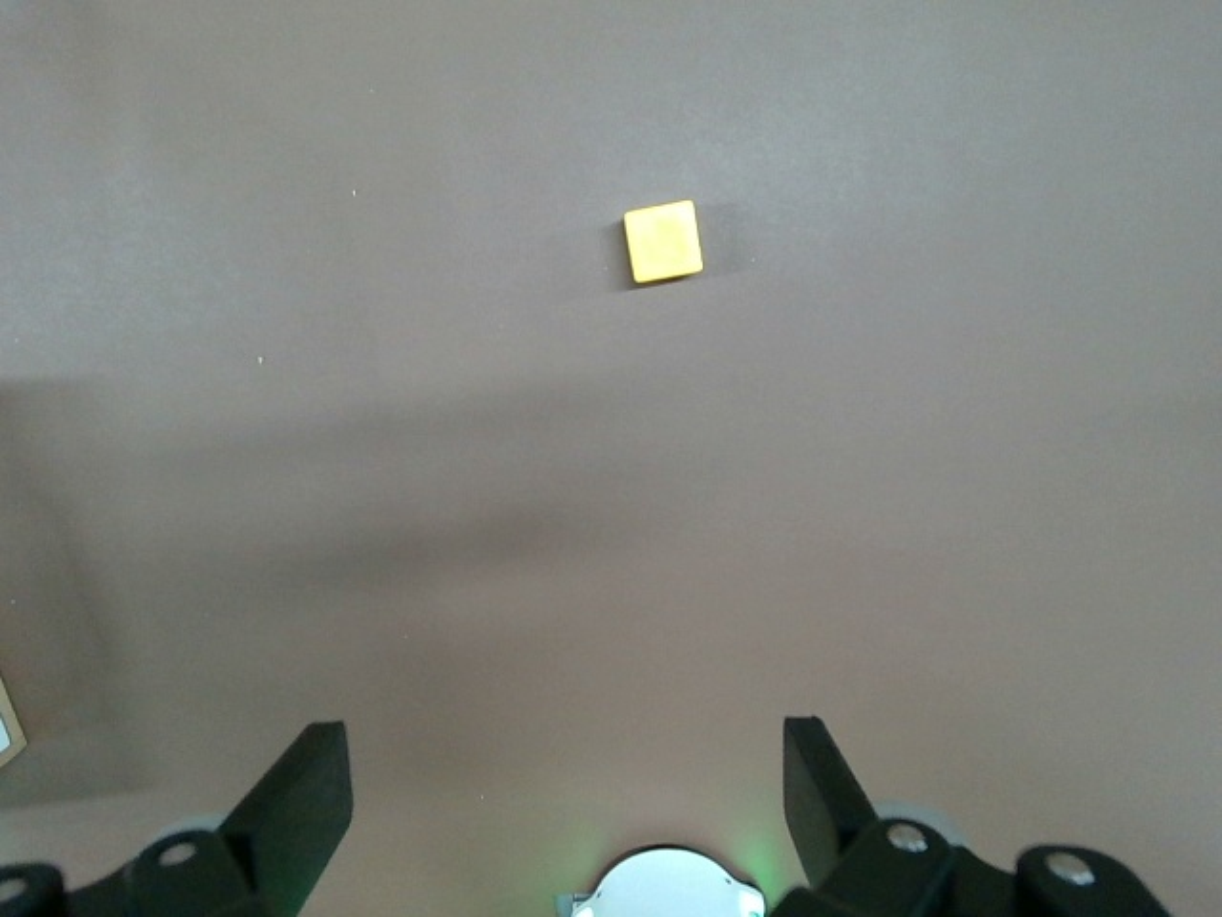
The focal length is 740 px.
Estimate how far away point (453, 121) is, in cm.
54.8
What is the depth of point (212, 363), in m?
0.60
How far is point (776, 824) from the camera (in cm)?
69.5
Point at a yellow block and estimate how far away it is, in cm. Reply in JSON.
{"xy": [663, 239], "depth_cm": 52.3}
